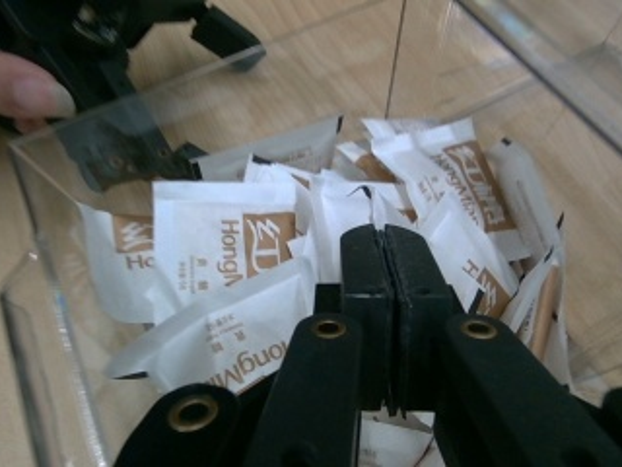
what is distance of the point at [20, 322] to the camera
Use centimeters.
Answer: 11 centimeters.
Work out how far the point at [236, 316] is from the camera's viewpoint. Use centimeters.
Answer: 13 centimeters.
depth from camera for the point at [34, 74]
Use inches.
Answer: 6 inches.
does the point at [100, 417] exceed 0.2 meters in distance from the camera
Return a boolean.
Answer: False
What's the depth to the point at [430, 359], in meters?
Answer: 0.08 meters.
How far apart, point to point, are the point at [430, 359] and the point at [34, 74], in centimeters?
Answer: 17 centimeters.
